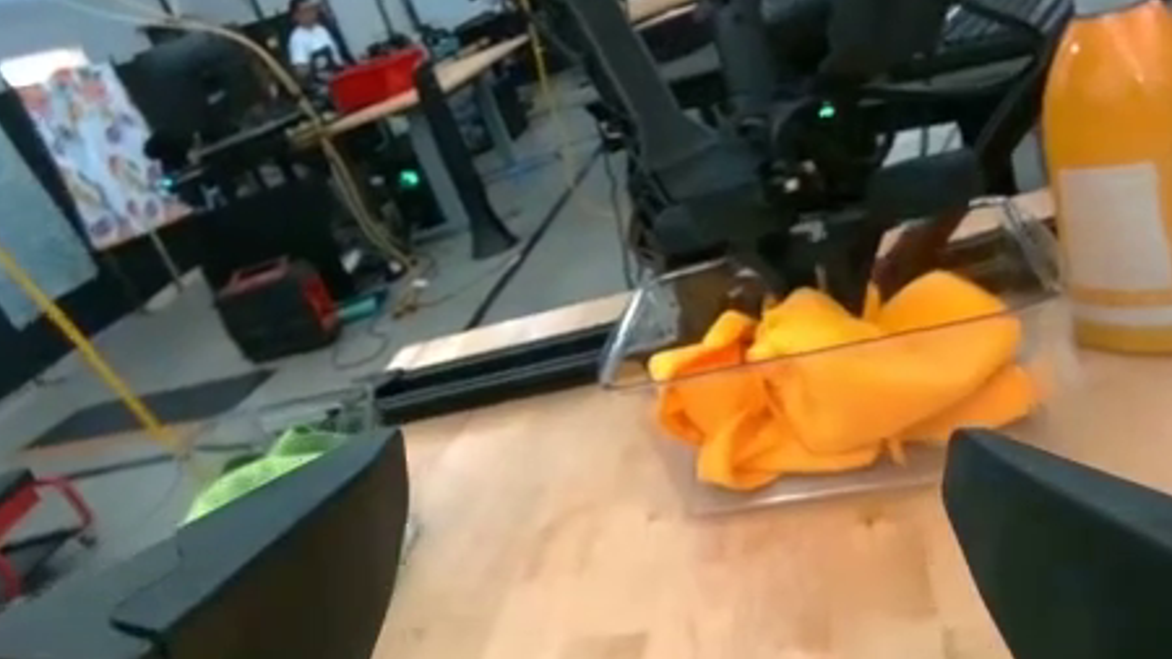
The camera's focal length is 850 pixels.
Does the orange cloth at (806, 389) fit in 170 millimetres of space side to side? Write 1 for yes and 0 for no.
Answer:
1
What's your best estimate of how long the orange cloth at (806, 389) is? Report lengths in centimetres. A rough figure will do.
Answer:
I make the orange cloth at (806, 389) about 20 centimetres.
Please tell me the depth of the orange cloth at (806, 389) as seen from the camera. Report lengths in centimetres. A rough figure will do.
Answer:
About 45 centimetres from the camera.
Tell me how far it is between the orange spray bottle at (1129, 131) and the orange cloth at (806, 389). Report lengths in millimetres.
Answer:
216 millimetres or so.
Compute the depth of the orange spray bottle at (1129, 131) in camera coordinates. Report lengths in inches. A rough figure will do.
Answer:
I'd say 17 inches.
